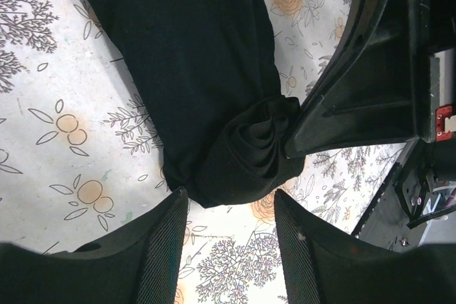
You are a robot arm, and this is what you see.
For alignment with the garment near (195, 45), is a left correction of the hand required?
yes

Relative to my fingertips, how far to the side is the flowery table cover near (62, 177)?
left by 3.3 in

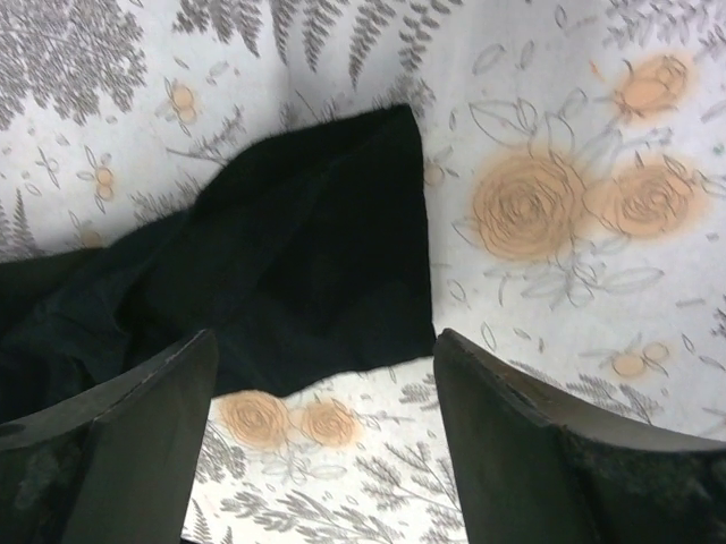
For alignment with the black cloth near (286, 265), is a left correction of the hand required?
yes

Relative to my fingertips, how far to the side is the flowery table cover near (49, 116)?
left by 5.4 in

